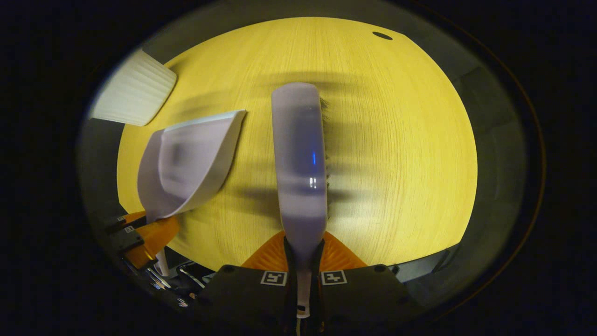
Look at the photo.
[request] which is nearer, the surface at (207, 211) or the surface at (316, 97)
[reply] surface at (316, 97)
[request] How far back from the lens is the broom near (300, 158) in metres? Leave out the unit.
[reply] 0.097
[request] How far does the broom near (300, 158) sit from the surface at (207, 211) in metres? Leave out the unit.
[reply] 0.165
